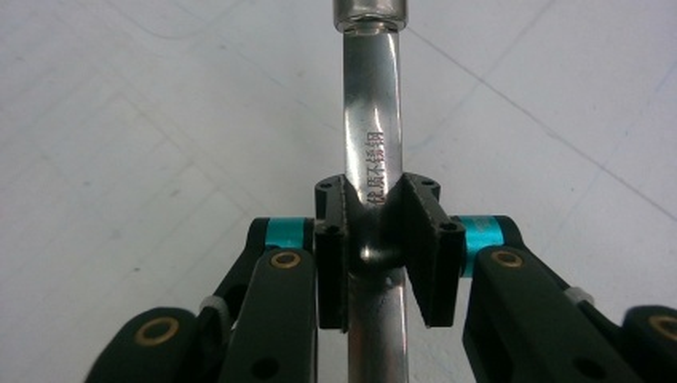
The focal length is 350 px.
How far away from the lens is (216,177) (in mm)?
167

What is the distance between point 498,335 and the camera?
0.202 ft

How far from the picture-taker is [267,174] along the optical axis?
16.7 centimetres

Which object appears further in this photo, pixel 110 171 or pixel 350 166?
pixel 110 171

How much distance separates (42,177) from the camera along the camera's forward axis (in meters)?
0.168

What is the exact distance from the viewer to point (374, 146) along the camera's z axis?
0.331 feet

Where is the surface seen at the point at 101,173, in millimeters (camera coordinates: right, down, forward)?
(-115, -9, 168)

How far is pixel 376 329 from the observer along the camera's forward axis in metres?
0.095

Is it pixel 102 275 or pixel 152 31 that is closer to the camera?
pixel 102 275

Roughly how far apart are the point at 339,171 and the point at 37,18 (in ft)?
0.630

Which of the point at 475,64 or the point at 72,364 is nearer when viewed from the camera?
the point at 72,364

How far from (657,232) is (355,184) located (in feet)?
0.509

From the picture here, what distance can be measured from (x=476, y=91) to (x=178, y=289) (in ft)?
0.569

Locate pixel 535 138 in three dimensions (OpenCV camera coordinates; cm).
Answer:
(9.8, -2.6, 17.2)

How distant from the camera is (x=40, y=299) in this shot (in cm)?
15.2

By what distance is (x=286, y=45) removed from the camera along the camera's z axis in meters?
0.188

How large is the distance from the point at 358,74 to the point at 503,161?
0.102 meters

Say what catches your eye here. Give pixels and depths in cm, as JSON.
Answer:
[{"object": "ladle", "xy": [371, 152], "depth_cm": 10.1}]
